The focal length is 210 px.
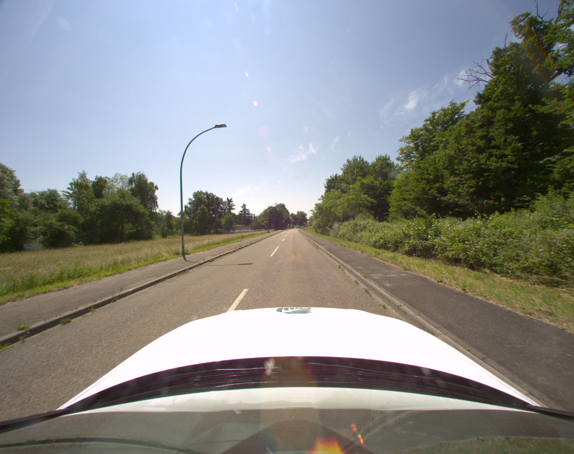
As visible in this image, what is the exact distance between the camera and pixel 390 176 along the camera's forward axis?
39715mm

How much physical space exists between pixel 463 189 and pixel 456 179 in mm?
2625

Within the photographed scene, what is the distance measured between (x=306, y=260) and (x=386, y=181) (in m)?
33.9

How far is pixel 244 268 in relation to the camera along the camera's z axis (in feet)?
27.3

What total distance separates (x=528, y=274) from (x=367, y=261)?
13.8ft

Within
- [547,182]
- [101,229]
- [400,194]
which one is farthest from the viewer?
[101,229]

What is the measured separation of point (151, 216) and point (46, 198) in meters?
22.6

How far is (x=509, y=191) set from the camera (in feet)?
52.3

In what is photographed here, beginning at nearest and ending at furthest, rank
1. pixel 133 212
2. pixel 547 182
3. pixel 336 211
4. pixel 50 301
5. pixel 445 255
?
pixel 50 301 → pixel 445 255 → pixel 547 182 → pixel 336 211 → pixel 133 212

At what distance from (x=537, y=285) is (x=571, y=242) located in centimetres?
123

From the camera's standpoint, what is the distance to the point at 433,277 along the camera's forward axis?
542 centimetres

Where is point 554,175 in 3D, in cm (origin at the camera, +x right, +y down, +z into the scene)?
(1647, -308, 1342)

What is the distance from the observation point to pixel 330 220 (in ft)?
129

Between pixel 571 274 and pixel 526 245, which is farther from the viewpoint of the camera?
pixel 526 245

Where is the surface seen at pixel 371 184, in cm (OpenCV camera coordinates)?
(1336, -681, 3581)

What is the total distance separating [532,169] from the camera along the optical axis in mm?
15253

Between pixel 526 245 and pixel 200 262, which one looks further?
pixel 200 262

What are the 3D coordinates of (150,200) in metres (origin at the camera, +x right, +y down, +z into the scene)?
(-40.49, -7.10, 62.03)

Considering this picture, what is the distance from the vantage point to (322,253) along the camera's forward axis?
11.8 meters

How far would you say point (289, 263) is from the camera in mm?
8922

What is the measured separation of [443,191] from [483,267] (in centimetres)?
1701

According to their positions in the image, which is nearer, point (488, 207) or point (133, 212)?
point (488, 207)

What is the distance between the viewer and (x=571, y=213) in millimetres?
7706
